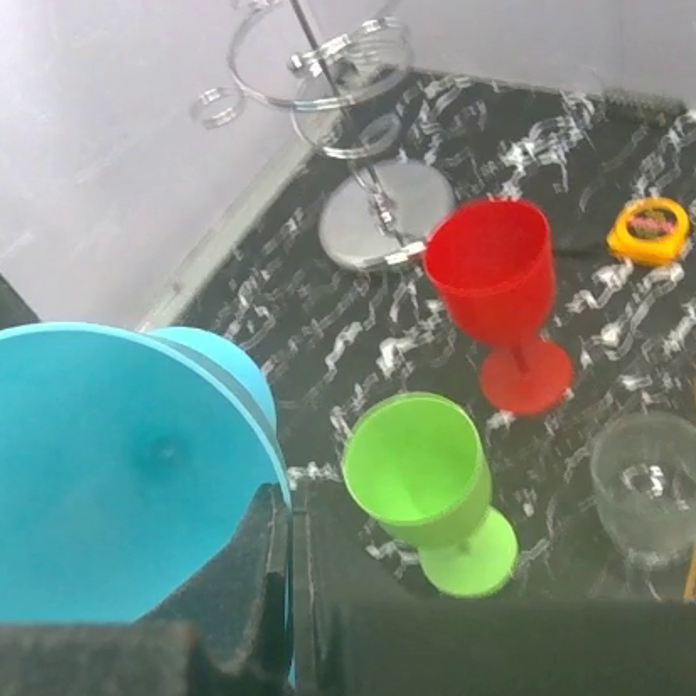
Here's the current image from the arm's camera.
Measured across, the tape measure at pixel x=646, y=235 comes to 6 cm.
Between the rack at pixel x=388, y=206 and the tape measure at pixel x=646, y=235, the one that lies farther from the camera is the rack.
The estimated depth of the green cup at pixel x=413, y=462 from the camera is 48 cm.
